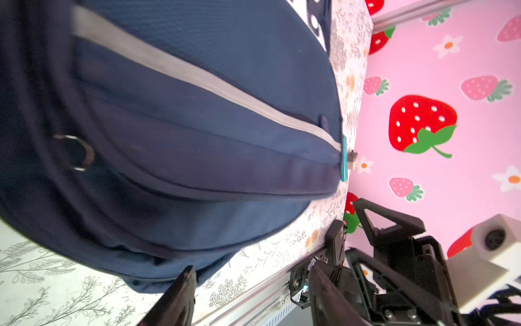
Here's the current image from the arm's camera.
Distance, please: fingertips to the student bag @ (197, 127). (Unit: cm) 7.9 cm
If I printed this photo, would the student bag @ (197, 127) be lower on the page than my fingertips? no
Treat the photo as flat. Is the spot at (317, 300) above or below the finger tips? below
